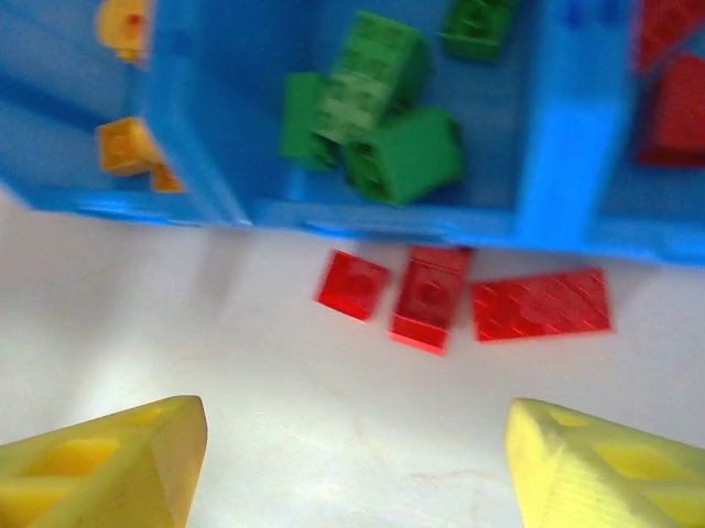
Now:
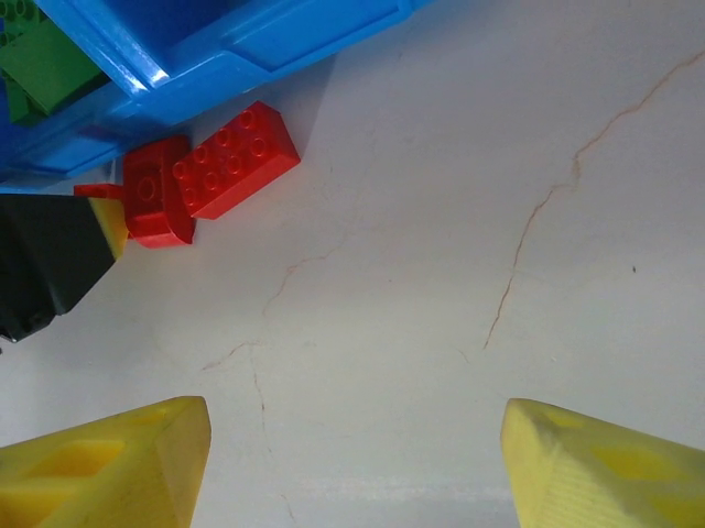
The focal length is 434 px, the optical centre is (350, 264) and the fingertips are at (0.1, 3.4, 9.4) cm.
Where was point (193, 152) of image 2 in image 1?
[505, 284]
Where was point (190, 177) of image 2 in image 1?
[493, 308]
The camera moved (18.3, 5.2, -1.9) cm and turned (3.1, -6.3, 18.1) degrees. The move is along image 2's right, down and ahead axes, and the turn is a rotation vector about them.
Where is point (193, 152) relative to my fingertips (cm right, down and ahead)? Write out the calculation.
Same point in image 1: (505, 284)
Lens distortion: small
With the camera's turn undone = (505, 284) rotated by (-3.1, 6.3, -18.1) degrees = (563, 249)
Disparity in x = 563 - 193 = 370 px
Pixels from centre = 563 - 350 = 213 px
Depth = (focal length · move right - pixels from centre · move ahead) / disparity = (434 · 18.3 - 213 · (-1.9)) / 370 = (7942.2 - (-404.7)) / 370 = 8346.9 / 370 = 22.6 cm
Right of the camera = (x - centre x) · depth / focal length = (193 - 350) · 22.6 / 434 = -8.2 cm
Down from the camera = (y - centre y) · depth / focal length = (152 - 264) · 22.6 / 434 = -5.8 cm
From the fingertips = (right, down, depth) - fingertips = (-8.2, -5.8, 22.6) - (0.1, 3.4, 9.4) = (-8.3, -9.2, 13.2) cm
Between the fingers? no
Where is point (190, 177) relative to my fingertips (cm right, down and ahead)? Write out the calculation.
Same point in image 1: (493, 308)
Lens distortion: small
With the camera's turn undone = (493, 308) rotated by (-3.1, 6.3, -18.1) degrees = (559, 277)
Disparity in x = 559 - 190 = 369 px
Pixels from centre = 559 - 350 = 209 px
Depth = (focal length · move right - pixels from centre · move ahead) / disparity = (434 · 18.3 - 209 · (-1.9)) / 369 = (7942.2 - (-397.1)) / 369 = 8339.3 / 369 = 22.6 cm
Right of the camera = (x - centre x) · depth / focal length = (190 - 350) · 22.6 / 434 = -8.3 cm
Down from the camera = (y - centre y) · depth / focal length = (177 - 264) · 22.6 / 434 = -4.5 cm
From the fingertips = (right, down, depth) - fingertips = (-8.3, -4.5, 22.6) - (0.1, 3.4, 9.4) = (-8.4, -7.9, 13.2) cm
Between the fingers? no
